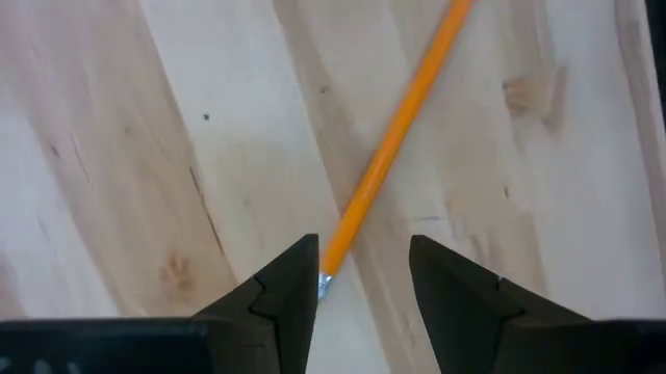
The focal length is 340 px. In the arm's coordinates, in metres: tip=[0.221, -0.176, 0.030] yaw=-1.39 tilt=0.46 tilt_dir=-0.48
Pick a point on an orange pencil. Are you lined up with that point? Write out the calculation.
Orange pencil: at (447, 30)
Spot straight below the gripper: (344, 240)
Offset right in the picture: about 0.047 m
Offset up in the picture: about 0.088 m
Picture right, in the arm's axes = (cos(yaw), sin(yaw)) = (cos(-1.39), sin(-1.39)) = (0.180, -0.984)
Picture up, in the arm's axes = (-sin(yaw), cos(yaw)) = (0.984, 0.180)
Move = offset right * picture right + offset up * picture up = 0.047 * (0.180, -0.984) + 0.088 * (0.984, 0.180) = (0.095, -0.030) m
Target = tip + move = (0.221, -0.176) + (0.095, -0.030) = (0.316, -0.206) m
Distance to move = sqrt(0.095^2 + (-0.030)^2) = 0.100 m
Lined up (within 0.02 m)? 0.100 >= 0.02, so no
